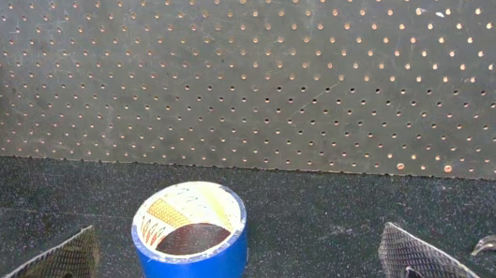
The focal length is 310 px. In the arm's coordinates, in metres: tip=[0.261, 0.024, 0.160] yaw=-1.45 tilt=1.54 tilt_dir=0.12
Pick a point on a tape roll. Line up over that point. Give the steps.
Tape roll: pixel (189, 230)
Going straight down, the gripper lands: below the image
Error right in the image ≈ -0.054 m
Error up in the image ≈ 0.141 m
Image right, in the arm's axes = (cos(yaw), sin(yaw)) = (cos(-1.45), sin(-1.45)) = (0.121, -0.993)
Image up, in the arm's axes = (-sin(yaw), cos(yaw)) = (0.993, 0.121)
Move = error right × image right + error up × image up = -0.054 × (0.121, -0.993) + 0.141 × (0.993, 0.121) = (0.133, 0.071) m
New position = tip + move = (0.261, 0.024) + (0.133, 0.071) = (0.394, 0.095) m
Distance to move = √(0.133² + 0.071²) = 0.151 m
Lined up before the move (within 0.02 m)? 0.151 ≥ 0.02, so no
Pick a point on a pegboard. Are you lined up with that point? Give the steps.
Pegboard: pixel (336, 67)
Going straight down, the gripper lands: below the image
Error right in the image ≈ 0.096 m
Error up in the image ≈ 0.239 m
Image right, in the arm's axes = (cos(yaw), sin(yaw)) = (cos(-1.45), sin(-1.45)) = (0.121, -0.993)
Image up, in the arm's axes = (-sin(yaw), cos(yaw)) = (0.993, 0.121)
Move = error right × image right + error up × image up = 0.096 × (0.121, -0.993) + 0.239 × (0.993, 0.121) = (0.249, -0.066) m
New position = tip + move = (0.261, 0.024) + (0.249, -0.066) = (0.510, -0.042) m
Distance to move = √(0.249² + (-0.066)²) = 0.258 m
Lined up (within 0.02 m)? 0.258 ≥ 0.02, so no
